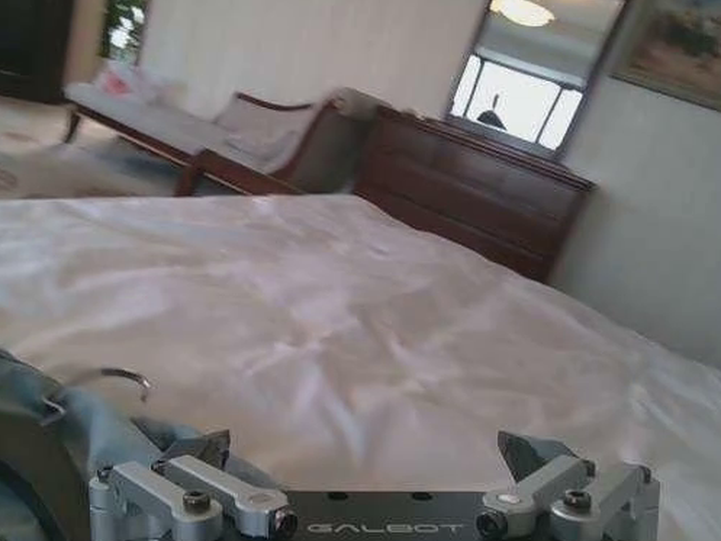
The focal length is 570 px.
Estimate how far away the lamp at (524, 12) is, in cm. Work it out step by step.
Real size ≈ 33.1 cm
Edges: (491, 1), (550, 21)
Size in pixels = √((550 - 491)² + (21 - 1)²) = 62 px
Depth = focal length · real size / size in pixels = 570 · 33.1 / 62 = 304.3 cm
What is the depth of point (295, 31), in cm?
356.1
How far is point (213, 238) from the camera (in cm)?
87.5
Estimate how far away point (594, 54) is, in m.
2.877
